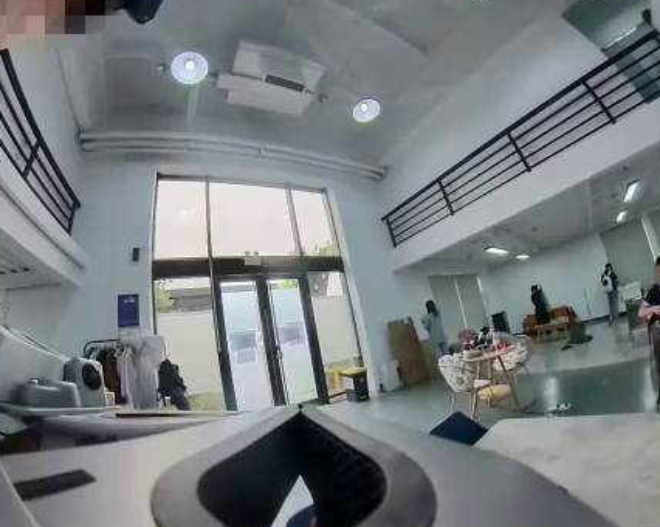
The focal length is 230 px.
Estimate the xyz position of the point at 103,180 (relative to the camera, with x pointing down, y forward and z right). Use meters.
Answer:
(-1.447, 2.638, -3.494)

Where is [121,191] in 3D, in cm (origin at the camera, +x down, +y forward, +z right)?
(-122.9, 276.6, -316.0)

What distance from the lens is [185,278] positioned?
315.8 centimetres

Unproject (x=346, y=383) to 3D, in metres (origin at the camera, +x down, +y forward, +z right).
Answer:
(2.034, 3.644, 0.309)

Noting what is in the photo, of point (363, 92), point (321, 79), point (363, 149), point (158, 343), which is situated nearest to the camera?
point (158, 343)

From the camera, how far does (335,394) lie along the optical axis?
3.611 metres

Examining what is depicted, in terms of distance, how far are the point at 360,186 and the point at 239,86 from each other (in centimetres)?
316.8

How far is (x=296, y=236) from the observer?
14.002 ft

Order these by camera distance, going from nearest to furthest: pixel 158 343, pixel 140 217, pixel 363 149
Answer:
pixel 158 343 < pixel 140 217 < pixel 363 149

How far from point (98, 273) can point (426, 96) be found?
6100mm

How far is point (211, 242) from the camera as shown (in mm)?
3485

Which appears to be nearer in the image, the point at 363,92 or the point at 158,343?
the point at 158,343

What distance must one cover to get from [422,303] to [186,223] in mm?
4785

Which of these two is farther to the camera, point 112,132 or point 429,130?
point 429,130

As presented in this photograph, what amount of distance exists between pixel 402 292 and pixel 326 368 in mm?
2179

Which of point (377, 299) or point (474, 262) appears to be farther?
point (474, 262)

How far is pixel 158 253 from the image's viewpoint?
2.999 metres

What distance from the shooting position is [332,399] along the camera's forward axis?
355.0cm

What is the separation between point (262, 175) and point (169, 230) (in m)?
1.947

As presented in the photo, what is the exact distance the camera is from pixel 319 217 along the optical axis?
467.7 cm

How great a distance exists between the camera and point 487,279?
5963 mm

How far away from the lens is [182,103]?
2979 millimetres

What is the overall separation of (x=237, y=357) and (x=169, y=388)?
3.730ft
